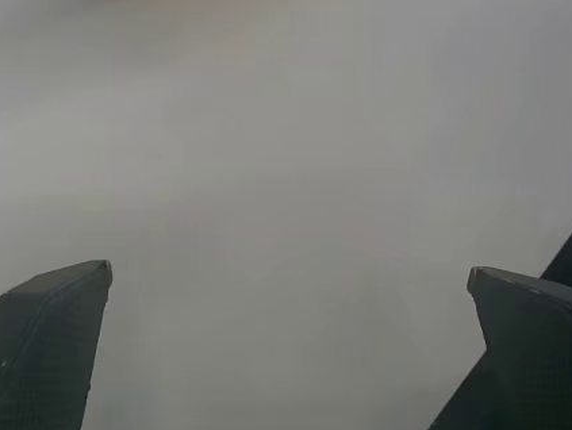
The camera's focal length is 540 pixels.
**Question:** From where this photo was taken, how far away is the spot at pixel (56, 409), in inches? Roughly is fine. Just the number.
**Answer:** 3

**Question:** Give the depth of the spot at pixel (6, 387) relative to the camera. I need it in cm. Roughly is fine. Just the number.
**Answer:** 6

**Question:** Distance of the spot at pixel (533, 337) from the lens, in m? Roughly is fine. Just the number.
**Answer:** 0.08

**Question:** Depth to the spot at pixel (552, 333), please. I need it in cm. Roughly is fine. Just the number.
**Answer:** 7

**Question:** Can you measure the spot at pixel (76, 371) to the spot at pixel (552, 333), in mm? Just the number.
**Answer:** 69

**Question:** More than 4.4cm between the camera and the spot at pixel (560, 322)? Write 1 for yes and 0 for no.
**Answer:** 1

